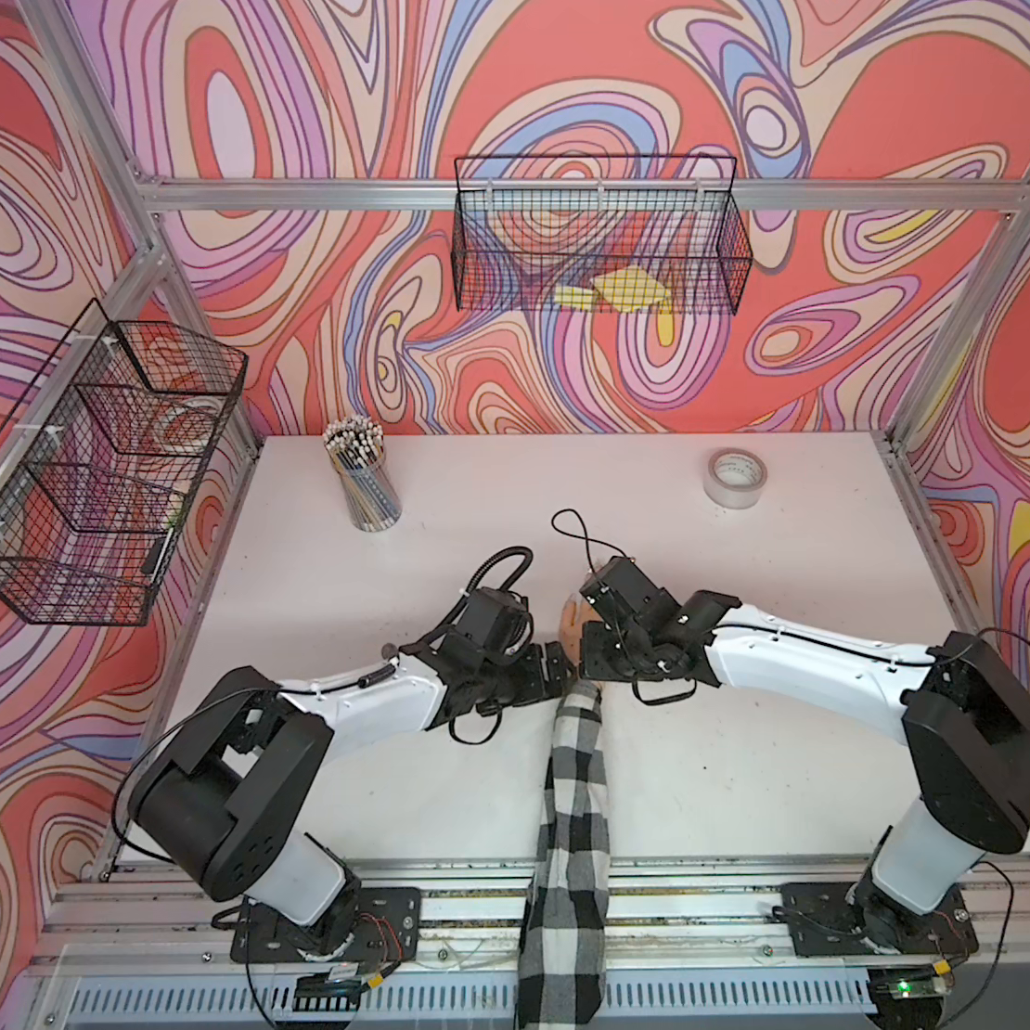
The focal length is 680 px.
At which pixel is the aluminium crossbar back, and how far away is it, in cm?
(152, 194), 89.5 cm
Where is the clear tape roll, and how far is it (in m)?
(735, 478), 1.162 m
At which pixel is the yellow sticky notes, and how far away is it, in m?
(632, 289), 0.931 m
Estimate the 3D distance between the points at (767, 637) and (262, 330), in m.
0.92
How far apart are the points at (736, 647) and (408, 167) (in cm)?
74.7
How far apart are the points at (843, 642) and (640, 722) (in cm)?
41.9
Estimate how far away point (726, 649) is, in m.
0.59
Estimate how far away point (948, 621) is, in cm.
100.4
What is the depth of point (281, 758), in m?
0.46
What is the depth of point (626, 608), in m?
0.69
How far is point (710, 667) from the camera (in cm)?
61.3
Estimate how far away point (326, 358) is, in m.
1.14
